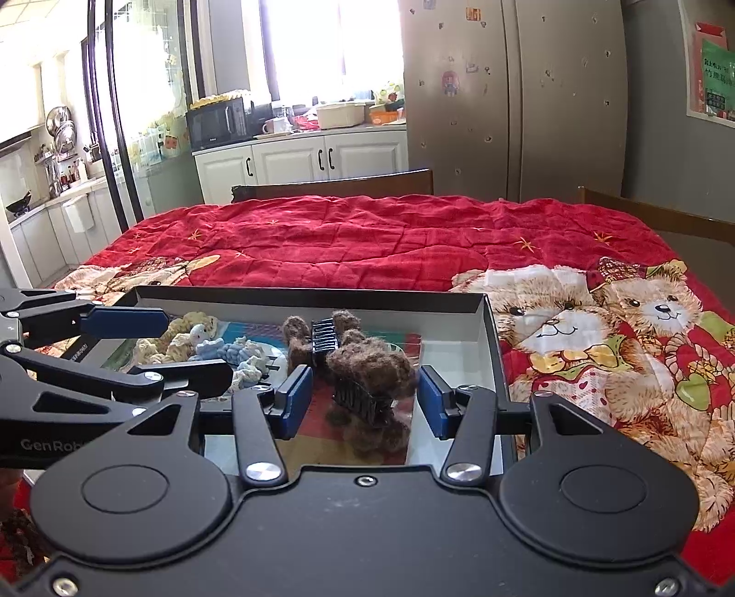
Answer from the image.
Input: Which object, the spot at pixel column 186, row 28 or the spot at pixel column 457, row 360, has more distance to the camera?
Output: spot at pixel column 186, row 28
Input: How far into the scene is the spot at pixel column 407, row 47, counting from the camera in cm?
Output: 102.3
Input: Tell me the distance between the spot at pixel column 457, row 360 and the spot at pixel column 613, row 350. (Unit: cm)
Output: 12.7
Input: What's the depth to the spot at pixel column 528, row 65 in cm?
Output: 94.4
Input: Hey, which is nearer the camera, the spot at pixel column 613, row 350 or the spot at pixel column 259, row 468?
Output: spot at pixel column 259, row 468
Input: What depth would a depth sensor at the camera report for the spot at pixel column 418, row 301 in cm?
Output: 23.4
